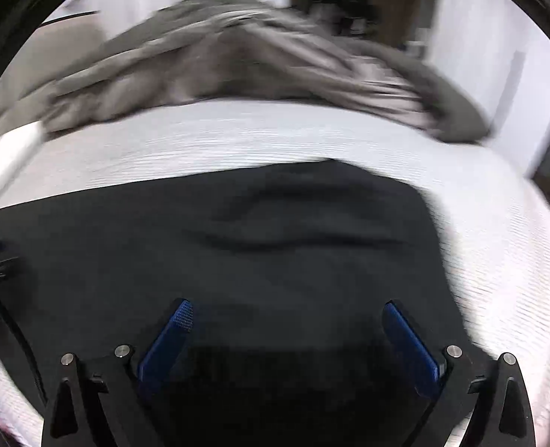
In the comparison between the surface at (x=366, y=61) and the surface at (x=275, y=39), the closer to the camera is the surface at (x=275, y=39).
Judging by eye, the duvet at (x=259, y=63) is 503 millimetres from the camera.
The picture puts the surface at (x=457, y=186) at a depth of 325 millimetres.
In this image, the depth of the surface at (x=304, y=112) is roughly 492 millimetres.
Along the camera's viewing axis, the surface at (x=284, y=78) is 530 millimetres out.
